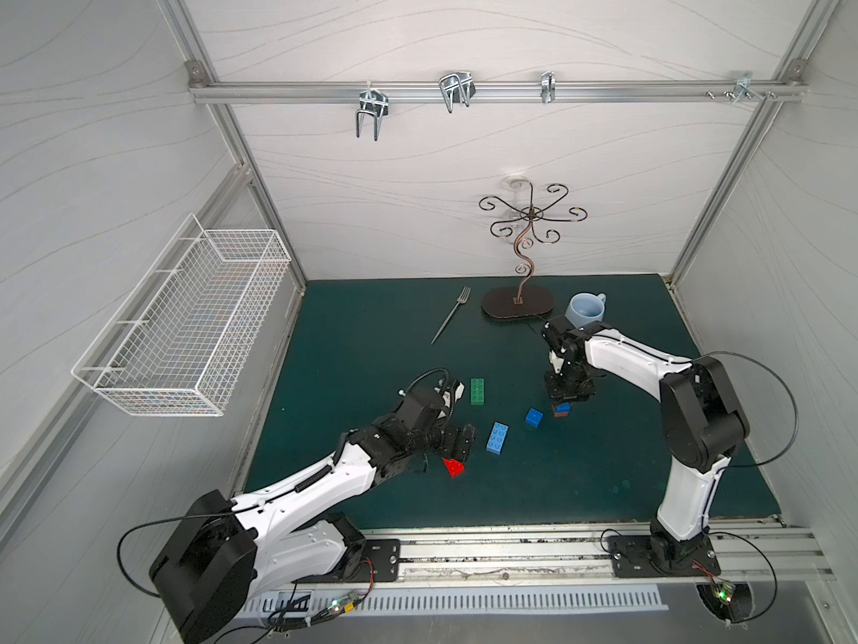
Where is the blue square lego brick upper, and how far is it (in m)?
(534, 417), 0.927 m
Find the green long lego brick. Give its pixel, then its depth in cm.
(476, 385), 98.2 cm
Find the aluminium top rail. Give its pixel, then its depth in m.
(199, 91), 0.780 m
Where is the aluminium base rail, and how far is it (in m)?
(754, 555), 0.680 m
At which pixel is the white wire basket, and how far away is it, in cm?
(178, 345), 68.8 cm
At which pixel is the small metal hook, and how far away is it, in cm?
(547, 93), 79.6 cm
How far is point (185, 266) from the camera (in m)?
0.723
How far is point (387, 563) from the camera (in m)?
0.745
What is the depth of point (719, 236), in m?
1.066
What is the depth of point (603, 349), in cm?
66.2
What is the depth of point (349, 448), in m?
0.575
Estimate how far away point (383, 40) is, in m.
0.765
